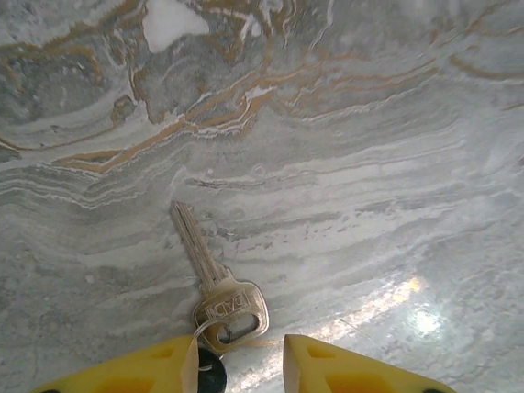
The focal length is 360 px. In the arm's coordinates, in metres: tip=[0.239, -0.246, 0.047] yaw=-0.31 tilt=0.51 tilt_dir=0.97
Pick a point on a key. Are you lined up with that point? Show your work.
Key: at (231, 300)
Where the gripper would land: (225, 326)
Error right in the image ≈ 0.001 m
Error up in the image ≈ 0.009 m
Image right, in the arm's axes = (cos(yaw), sin(yaw)) = (cos(-0.31), sin(-0.31)) = (0.952, -0.305)
Image up, in the arm's axes = (-sin(yaw), cos(yaw)) = (0.305, 0.952)
Move = error right × image right + error up × image up = 0.001 × (0.952, -0.305) + 0.009 × (0.305, 0.952) = (0.004, 0.008) m
Goal = tip + move = (0.239, -0.246) + (0.004, 0.008) = (0.243, -0.238) m
Length of the move = √(0.004² + 0.008²) = 0.009 m
Lined up (within 0.02 m)? 0.009 < 0.02, so yes
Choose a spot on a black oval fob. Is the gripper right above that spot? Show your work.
Black oval fob: at (213, 372)
Where the gripper would land: (225, 326)
Error right in the image ≈ -0.005 m
Error up in the image ≈ -0.014 m
Image right, in the arm's axes = (cos(yaw), sin(yaw)) = (cos(-0.31), sin(-0.31)) = (0.952, -0.305)
Image up, in the arm's axes = (-sin(yaw), cos(yaw)) = (0.305, 0.952)
Move = error right × image right + error up × image up = -0.005 × (0.952, -0.305) + (-0.014) × (0.305, 0.952) = (-0.009, -0.012) m
Goal = tip + move = (0.239, -0.246) + (-0.009, -0.012) = (0.230, -0.258) m
Length of the move = √((-0.009)² + (-0.012)²) = 0.015 m
Lined up (within 0.02 m)? 0.015 < 0.02, so yes
